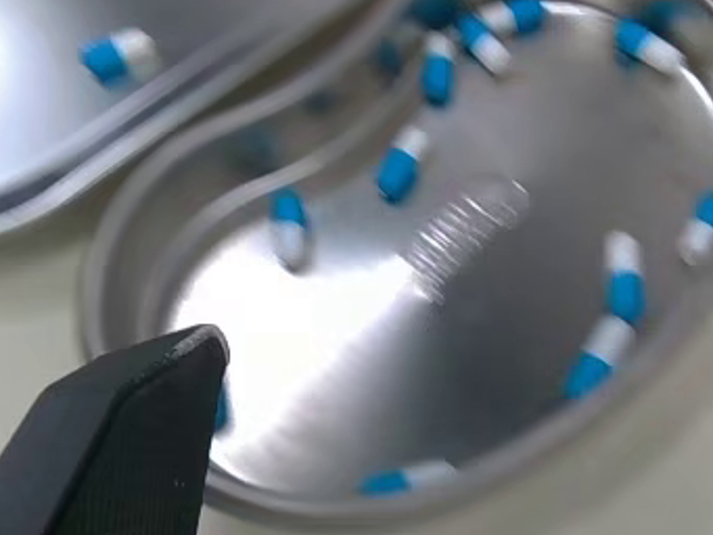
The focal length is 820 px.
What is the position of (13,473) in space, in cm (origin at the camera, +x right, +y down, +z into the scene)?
(-2.7, 1.6, 6.6)

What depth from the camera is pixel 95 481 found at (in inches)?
2.62

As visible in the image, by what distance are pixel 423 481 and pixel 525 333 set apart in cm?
4.4

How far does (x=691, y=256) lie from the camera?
18.6cm

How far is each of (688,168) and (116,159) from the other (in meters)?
0.141

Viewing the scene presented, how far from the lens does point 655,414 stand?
6.82 inches

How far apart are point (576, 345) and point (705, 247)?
0.039 m

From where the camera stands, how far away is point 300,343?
0.640 ft

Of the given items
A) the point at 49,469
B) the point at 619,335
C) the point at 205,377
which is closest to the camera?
the point at 49,469

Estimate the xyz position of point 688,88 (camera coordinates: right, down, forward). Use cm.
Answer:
(8.9, -4.8, 21.3)

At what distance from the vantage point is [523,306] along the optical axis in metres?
0.192

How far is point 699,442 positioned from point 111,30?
20.2cm

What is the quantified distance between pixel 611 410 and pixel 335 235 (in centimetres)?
8.4

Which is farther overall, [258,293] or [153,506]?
[258,293]

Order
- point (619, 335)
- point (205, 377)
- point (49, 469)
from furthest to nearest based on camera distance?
point (619, 335)
point (205, 377)
point (49, 469)

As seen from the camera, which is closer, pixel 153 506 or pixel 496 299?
pixel 153 506

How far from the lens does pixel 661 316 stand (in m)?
0.182

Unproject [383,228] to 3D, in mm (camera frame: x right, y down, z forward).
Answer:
(7, -9, 208)

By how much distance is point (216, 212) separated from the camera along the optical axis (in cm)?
21.4

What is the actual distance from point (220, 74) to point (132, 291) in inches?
2.28

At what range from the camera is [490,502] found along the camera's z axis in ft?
0.560

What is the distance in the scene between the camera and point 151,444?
0.255 ft

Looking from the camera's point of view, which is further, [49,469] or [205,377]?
[205,377]
